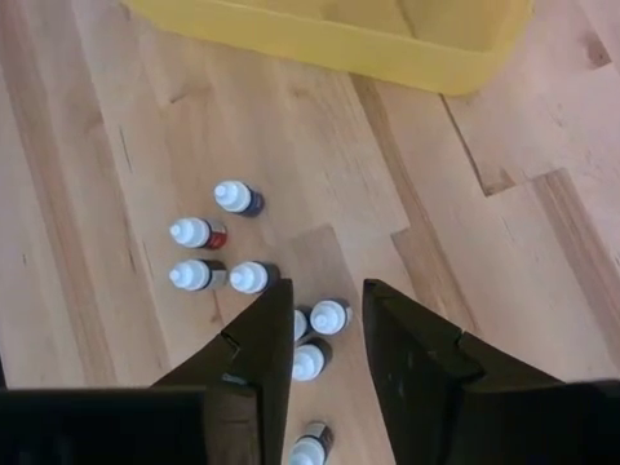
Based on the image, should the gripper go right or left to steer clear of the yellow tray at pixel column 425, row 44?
Left
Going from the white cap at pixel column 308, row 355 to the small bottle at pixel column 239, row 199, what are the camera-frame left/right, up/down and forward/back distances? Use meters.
Left 0.038 metres / up 0.083 metres / forward 0.021 metres
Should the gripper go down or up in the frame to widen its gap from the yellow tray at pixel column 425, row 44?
Down
